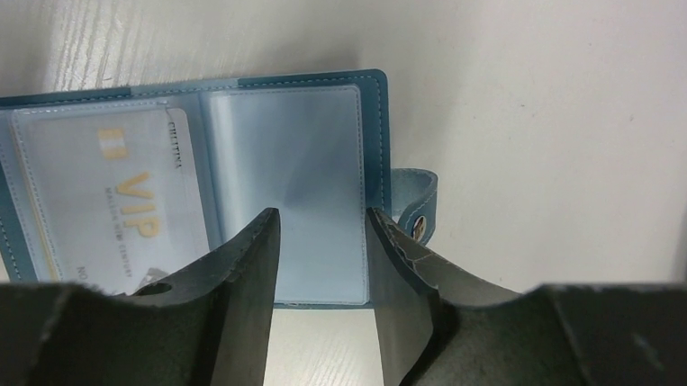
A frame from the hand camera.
Someone directly behind the camera, looking where it looks, wants to face the wallet. Should they turn left or right?
A) right
B) left
B)
Looking at a transparency of this image from the side where it reads correctly, is the wallet to the right or left?
A) left
B) right
A)
